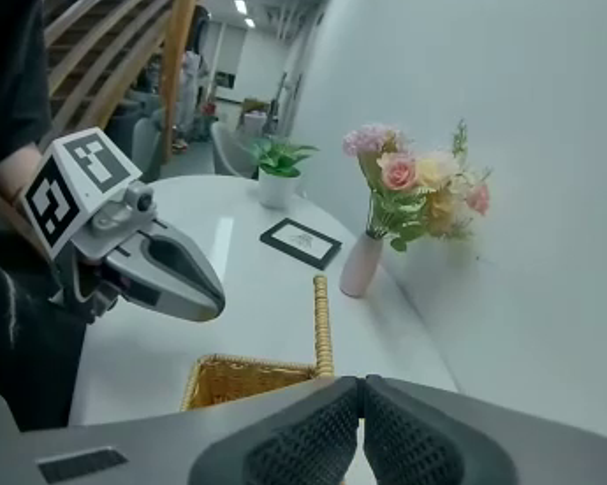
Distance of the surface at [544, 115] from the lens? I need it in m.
About 0.258 meters.
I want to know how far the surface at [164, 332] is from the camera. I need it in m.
About 0.364 meters.
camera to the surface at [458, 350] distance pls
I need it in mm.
About 372 millimeters.
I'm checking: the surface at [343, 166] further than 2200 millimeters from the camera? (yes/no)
No.
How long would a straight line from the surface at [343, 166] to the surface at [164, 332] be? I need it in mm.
About 879 millimeters.
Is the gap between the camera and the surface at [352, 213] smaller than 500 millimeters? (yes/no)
No.
